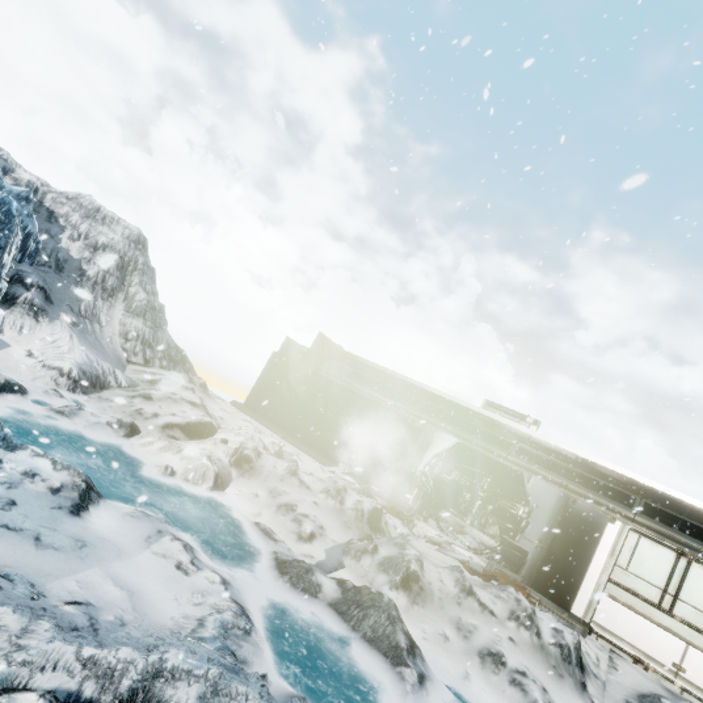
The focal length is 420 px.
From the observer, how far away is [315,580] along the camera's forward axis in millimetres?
7036

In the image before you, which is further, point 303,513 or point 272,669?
point 303,513

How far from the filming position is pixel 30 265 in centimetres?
1408

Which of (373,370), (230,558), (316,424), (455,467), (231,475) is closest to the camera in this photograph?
(230,558)

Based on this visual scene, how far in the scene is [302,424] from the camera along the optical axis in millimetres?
16721

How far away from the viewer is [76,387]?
36.6ft

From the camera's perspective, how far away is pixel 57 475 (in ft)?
19.2

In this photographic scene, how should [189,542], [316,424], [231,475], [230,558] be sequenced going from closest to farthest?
[189,542]
[230,558]
[231,475]
[316,424]

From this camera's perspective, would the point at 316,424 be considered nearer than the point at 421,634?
No

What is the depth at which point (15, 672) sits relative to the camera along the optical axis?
286cm

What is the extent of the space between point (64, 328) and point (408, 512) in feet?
39.9

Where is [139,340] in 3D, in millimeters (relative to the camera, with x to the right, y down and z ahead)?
(-8163, -369, 16409)

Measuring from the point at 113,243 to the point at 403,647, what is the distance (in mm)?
17400

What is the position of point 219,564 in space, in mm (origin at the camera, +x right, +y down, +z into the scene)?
(-2103, 3431, 6665)

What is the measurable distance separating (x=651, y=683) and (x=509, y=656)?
4.44m

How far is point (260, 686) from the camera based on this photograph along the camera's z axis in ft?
13.7

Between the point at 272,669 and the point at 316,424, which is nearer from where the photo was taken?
the point at 272,669

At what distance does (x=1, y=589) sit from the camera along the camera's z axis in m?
3.66

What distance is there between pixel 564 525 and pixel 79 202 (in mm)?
21094

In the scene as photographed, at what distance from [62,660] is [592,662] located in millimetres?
10070

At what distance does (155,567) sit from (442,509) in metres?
16.0

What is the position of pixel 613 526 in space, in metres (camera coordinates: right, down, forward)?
(6.96, 4.69, 10.86)

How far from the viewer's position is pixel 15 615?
11.0ft
